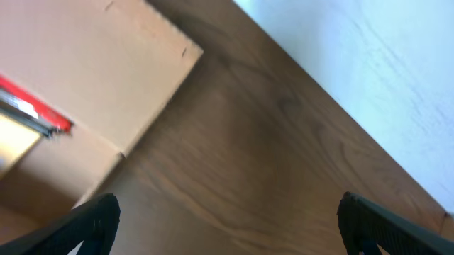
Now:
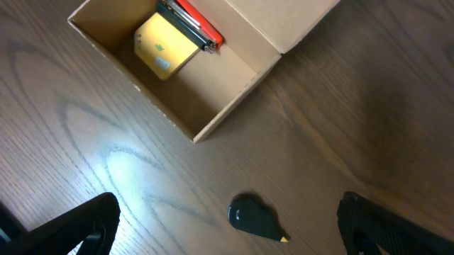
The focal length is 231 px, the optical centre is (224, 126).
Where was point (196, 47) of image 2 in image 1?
[37, 136]
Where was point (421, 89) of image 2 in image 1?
[266, 139]
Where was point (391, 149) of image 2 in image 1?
[250, 193]
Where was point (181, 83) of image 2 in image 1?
[26, 177]
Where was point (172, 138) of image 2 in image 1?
hidden
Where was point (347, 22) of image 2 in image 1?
[200, 88]
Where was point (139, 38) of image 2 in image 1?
out of view
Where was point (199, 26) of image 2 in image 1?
[37, 113]
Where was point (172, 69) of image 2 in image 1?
[7, 164]
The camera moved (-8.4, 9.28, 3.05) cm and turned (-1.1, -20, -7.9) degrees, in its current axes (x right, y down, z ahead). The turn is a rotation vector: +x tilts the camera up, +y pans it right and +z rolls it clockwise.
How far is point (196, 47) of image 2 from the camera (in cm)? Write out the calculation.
In image 1: (37, 136)
Lens distortion: small
Corrected for the turn = (37, 136) rotated by (1.1, 20, 7.9) degrees = (145, 114)
Shift in y = 114 − 47 = 67 px
Pixels from centre = 114 − 126 = -12 px
Depth = (focal length × move down − pixels from centre × move ahead) ÷ shift = (231 × 9.28 − (-12) × 3.05) ÷ 67 = (2143.68 − (-36.6)) ÷ 67 = 2180.28 ÷ 67 = 32.5 cm
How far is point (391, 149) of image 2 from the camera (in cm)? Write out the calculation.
In image 1: (250, 193)
Lens distortion: small
Corrected for the turn = (250, 193) rotated by (1.1, 20, 7.9) degrees = (327, 204)
Shift in x = 327 − 391 = -64 px
Pixels from centre = 327 − 224 = 103 px
Depth = (focal length × move right − pixels from centre × move ahead) ÷ shift = (231 × (-8.4) − 103 × 3.05) ÷ (-64) = (-1940.4 − 314.15) ÷ (-64) = -2254.55 ÷ (-64) = 35.2 cm
